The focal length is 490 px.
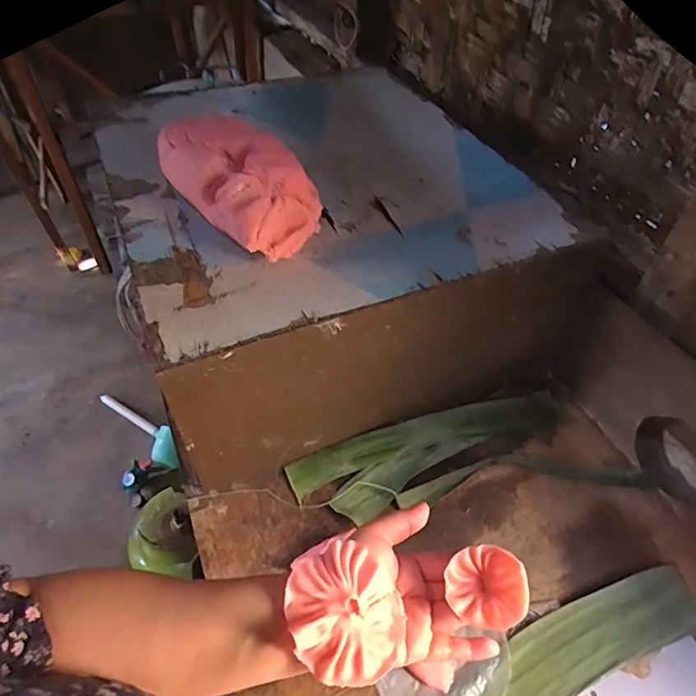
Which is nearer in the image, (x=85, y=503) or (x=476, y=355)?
(x=476, y=355)

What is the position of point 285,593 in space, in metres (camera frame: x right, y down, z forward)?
(-0.038, 0.152, 0.304)

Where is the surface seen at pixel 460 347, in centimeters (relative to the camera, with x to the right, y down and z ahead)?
(13.8, -0.1, 60.5)

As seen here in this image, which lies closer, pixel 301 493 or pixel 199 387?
pixel 199 387

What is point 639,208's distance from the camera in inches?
29.55

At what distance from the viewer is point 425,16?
40.40 inches

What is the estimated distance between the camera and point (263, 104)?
32.41 inches

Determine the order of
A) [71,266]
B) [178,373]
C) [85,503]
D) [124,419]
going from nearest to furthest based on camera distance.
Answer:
[178,373], [85,503], [124,419], [71,266]

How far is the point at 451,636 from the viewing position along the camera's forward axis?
323 mm

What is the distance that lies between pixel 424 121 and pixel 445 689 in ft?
2.458

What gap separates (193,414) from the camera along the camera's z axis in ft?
1.593

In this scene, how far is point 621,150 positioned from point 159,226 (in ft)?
2.228

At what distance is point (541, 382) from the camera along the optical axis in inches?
28.09

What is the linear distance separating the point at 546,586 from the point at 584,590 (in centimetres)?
4.0

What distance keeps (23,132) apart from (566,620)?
2082mm

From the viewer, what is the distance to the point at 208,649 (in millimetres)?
295

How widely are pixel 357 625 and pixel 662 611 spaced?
41.4cm

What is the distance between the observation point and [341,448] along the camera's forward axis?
643 mm

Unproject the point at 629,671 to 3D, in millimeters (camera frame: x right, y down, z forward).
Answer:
(282, 324, 491)

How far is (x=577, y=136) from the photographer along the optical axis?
80.3 centimetres

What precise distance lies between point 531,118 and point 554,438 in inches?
22.25

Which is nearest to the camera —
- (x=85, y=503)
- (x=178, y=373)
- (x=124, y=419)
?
(x=178, y=373)

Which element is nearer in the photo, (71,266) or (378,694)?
(378,694)
